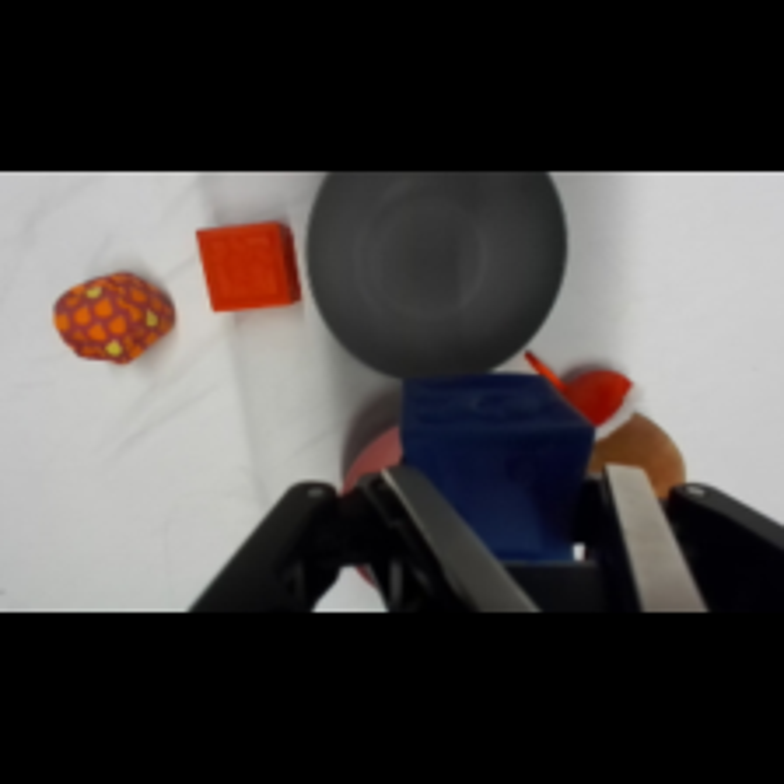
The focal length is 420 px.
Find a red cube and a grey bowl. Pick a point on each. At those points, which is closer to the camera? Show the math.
Red cube: pixel (246, 267), depth ≈ 28.6 cm
Grey bowl: pixel (414, 274), depth ≈ 33.4 cm
Compare the depths: 28.6 < 33.4
Answer: red cube
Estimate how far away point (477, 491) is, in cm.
12.1
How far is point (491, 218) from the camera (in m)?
0.319
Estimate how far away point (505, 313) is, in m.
0.321
